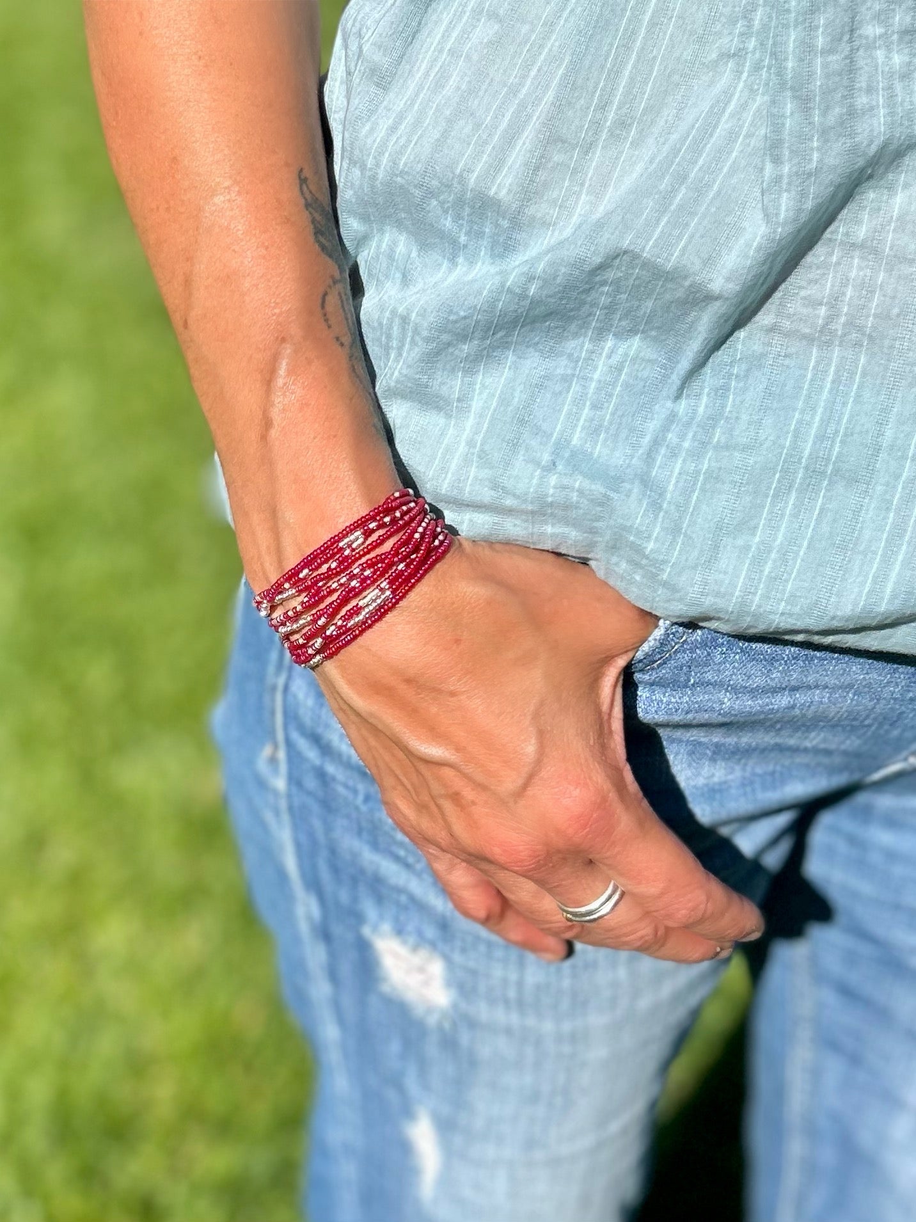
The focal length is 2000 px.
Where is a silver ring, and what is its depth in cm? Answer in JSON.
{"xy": [593, 907], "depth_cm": 62.5}
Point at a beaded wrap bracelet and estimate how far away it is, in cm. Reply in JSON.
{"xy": [354, 578], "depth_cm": 57.6}
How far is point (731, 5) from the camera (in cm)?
54.7
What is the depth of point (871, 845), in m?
0.760
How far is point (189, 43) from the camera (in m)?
0.575
